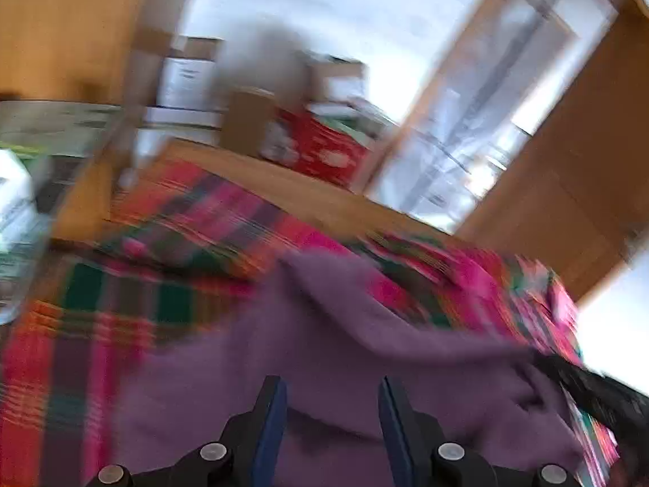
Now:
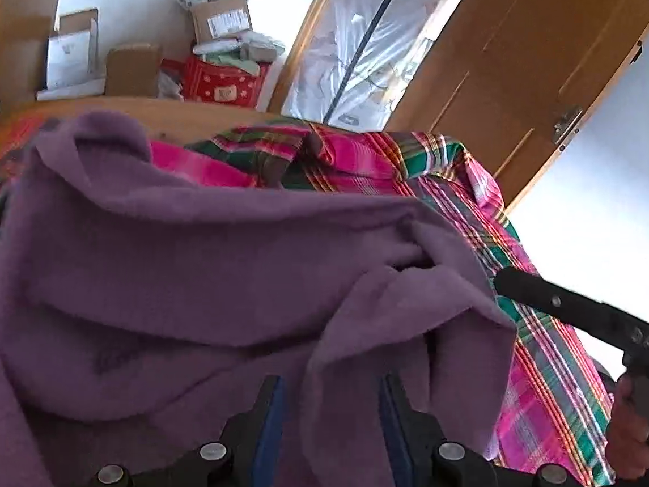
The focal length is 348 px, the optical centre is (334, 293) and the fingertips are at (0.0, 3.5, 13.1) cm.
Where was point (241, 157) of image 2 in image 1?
[395, 269]
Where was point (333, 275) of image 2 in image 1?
[475, 404]
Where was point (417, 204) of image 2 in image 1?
[531, 349]
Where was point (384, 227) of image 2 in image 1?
[513, 370]
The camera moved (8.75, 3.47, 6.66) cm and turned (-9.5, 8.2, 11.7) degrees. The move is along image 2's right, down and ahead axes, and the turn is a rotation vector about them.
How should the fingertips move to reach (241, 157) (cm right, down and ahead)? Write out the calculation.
In image 1: (395, 269)
Lens distortion: too large to triangulate
Depth ≈ 31.1 cm
Right of the camera ≈ -9.0 cm
Down from the camera ≈ -13.2 cm
Offset = (right, down, depth) - fingertips = (-9.0, -13.2, 31.1) - (0.0, 3.5, 13.1) = (-9.0, -16.7, 18.0) cm
If I closed now, would that point be between the fingertips? no
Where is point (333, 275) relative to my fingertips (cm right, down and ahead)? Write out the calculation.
In image 1: (475, 404)
Lens distortion: too large to triangulate
Depth ≈ 20.9 cm
Right of the camera = (x - centre x) * depth / focal length = (333 - 334) * 20.9 / 348 = -0.1 cm
Down from the camera = (y - centre y) * depth / focal length = (275 - 293) * 20.9 / 348 = -1.1 cm
Offset = (right, down, depth) - fingertips = (-0.1, -1.1, 20.9) - (0.0, 3.5, 13.1) = (-0.1, -4.6, 7.8) cm
If I closed now, would that point be between the fingertips? no
